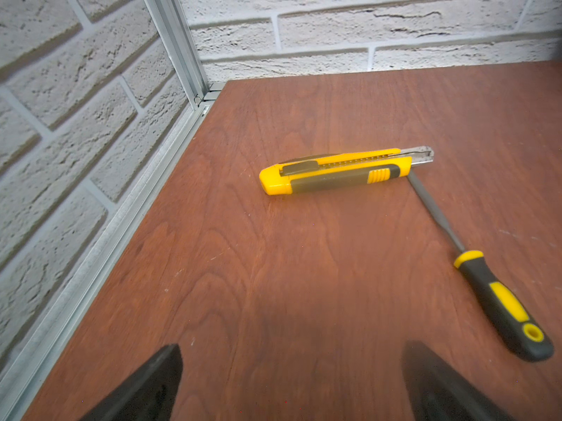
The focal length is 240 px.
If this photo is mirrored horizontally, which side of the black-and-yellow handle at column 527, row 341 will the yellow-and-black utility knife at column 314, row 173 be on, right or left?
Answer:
Right
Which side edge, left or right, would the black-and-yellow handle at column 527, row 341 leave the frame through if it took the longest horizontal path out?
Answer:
Left
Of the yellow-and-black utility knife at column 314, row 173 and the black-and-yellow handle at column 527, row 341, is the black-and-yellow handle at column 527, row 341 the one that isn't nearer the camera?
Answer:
No
